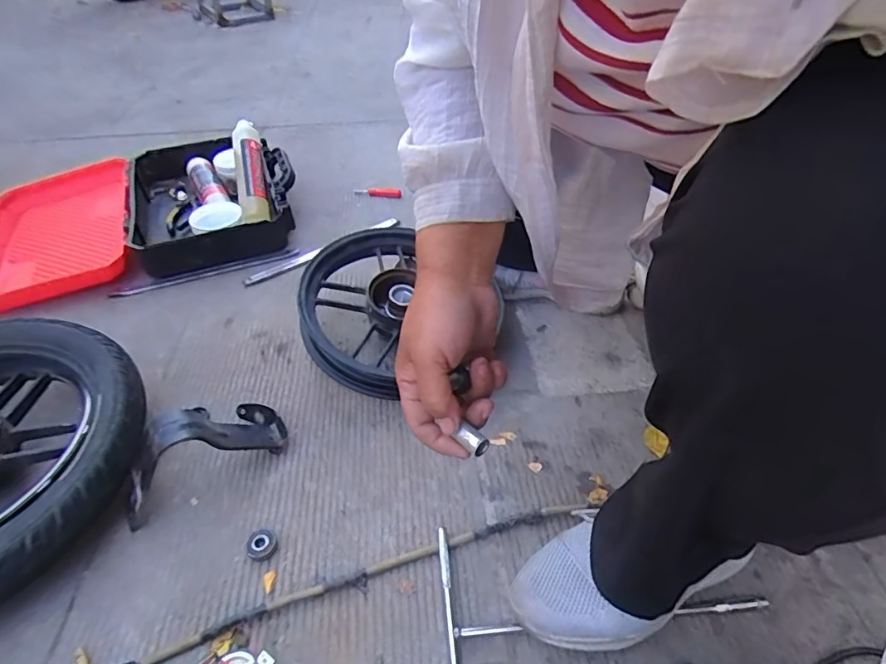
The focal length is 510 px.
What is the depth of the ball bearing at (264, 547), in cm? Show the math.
Opposite edges: (261, 529), (261, 561)
Physical span ≈ 3.2 cm
Apparent span = 561 - 529 = 32 px
Depth = focal length · physical span / apparent span = 510 · 3.2 / 32 = 51.0 cm
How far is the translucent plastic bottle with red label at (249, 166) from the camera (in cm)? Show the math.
Opposite edges: (245, 119), (255, 223)
Physical span ≈ 18.9 cm
Apparent span = √((255 - 245)² + (223 - 119)²) = 104 px
Depth = focal length · physical span / apparent span = 510 · 18.9 / 104 = 92.7 cm
